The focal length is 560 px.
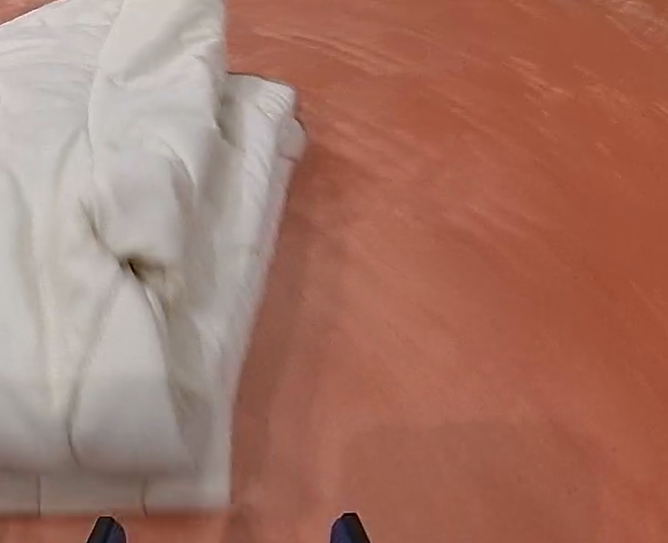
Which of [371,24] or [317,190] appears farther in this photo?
[371,24]

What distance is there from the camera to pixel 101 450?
4.74 inches

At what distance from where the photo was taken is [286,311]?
23.2 cm

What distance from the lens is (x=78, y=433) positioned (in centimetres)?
11.7

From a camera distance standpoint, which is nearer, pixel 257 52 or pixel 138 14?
pixel 138 14

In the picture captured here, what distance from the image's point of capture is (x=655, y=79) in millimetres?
459

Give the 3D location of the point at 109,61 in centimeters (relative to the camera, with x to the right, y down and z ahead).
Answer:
(-8.2, -8.6, 19.4)

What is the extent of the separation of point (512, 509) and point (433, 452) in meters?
0.04

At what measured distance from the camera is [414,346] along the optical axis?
224 mm

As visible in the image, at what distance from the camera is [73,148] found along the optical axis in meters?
0.15

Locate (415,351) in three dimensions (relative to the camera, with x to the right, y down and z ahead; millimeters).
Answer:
(33, 31, 223)

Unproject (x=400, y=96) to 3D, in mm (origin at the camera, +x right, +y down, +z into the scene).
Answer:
(48, -119, 366)

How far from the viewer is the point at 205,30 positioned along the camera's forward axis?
0.23m

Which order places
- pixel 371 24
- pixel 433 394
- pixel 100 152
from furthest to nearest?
pixel 371 24 > pixel 433 394 > pixel 100 152

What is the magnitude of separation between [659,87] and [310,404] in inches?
18.43

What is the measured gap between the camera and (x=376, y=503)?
0.18 meters

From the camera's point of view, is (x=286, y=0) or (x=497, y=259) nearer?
(x=497, y=259)

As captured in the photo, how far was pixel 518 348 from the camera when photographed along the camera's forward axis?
0.744ft

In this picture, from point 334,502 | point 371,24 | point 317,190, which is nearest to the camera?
point 334,502

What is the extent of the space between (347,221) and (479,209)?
72 millimetres

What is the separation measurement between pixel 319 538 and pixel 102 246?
0.378 ft

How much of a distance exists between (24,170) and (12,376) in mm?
64

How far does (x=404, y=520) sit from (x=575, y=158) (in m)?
0.26
